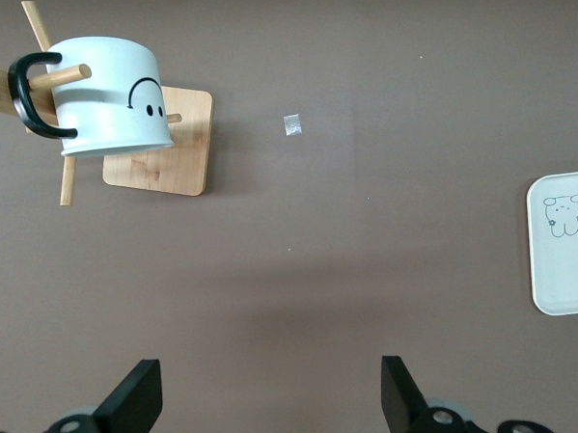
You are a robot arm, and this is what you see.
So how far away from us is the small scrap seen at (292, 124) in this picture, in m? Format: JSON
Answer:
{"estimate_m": 0.574}
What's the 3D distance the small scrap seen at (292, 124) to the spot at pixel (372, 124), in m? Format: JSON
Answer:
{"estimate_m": 0.121}
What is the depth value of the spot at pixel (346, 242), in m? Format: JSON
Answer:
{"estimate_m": 0.583}
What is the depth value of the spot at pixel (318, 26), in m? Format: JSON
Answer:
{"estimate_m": 0.559}
